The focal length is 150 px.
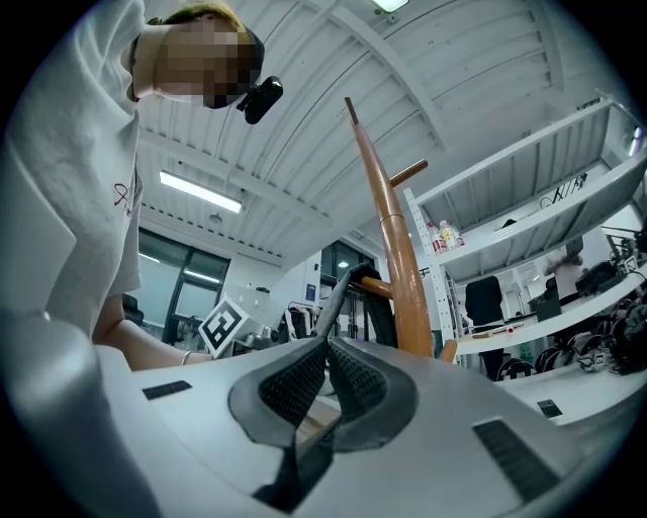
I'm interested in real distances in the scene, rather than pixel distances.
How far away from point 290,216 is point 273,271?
5.527ft

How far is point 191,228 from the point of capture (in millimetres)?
2604

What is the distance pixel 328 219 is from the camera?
243.6 centimetres

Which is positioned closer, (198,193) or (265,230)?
(198,193)

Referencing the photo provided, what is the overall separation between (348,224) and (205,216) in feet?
8.685

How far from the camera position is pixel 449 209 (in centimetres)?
86.3

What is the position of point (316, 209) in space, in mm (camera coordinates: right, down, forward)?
(-128, -790, 2335)

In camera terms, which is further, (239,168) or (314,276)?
(314,276)

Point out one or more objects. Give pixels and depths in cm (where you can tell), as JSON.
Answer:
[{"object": "thin black strap", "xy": [339, 294]}, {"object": "pole", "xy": [396, 264], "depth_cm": 14.8}]

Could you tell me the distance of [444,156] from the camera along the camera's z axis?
1.241 m

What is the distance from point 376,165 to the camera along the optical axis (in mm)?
231

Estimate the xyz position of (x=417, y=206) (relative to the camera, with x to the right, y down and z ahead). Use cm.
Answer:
(55.4, -32.1, 81.4)

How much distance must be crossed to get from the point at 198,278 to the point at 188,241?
34.12 inches

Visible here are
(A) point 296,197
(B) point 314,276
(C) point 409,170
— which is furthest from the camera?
(B) point 314,276

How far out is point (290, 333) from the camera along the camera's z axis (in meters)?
2.914

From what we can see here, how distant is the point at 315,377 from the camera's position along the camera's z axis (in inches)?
3.36

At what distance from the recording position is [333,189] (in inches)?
78.27

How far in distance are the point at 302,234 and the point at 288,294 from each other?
1.609m
